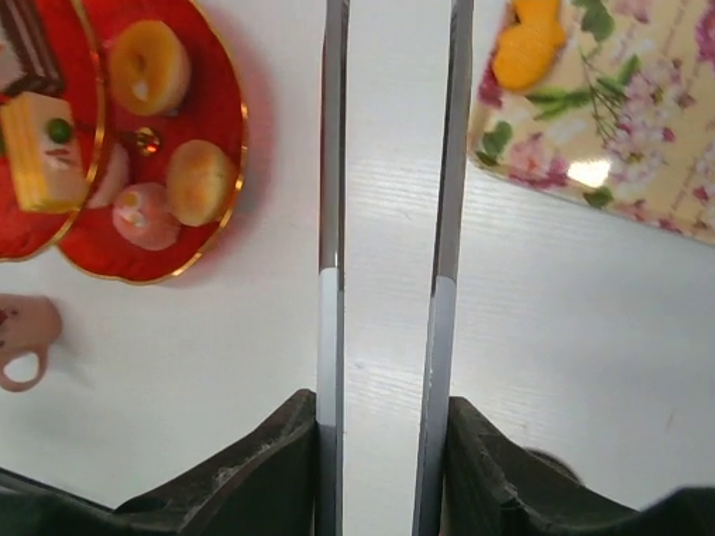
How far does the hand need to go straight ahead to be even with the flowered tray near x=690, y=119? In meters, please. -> 0.23m
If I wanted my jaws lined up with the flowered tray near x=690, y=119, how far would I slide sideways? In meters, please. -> Right 0.18m
